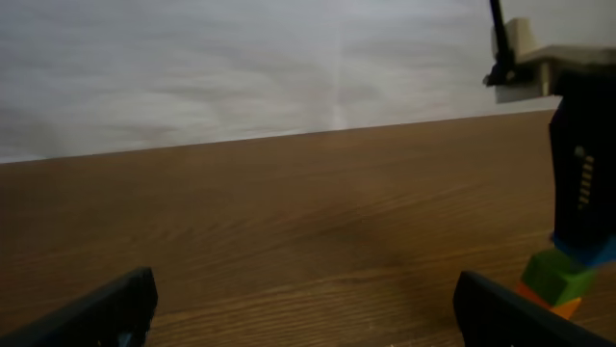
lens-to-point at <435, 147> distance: 24.2 inches
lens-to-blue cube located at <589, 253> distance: 7.4 inches
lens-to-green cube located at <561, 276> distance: 8.5 inches
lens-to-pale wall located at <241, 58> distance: 22.3 inches
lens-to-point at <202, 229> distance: 15.6 inches
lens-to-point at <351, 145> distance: 24.4 inches
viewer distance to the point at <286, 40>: 22.5 inches
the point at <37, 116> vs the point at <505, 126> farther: the point at <505, 126>
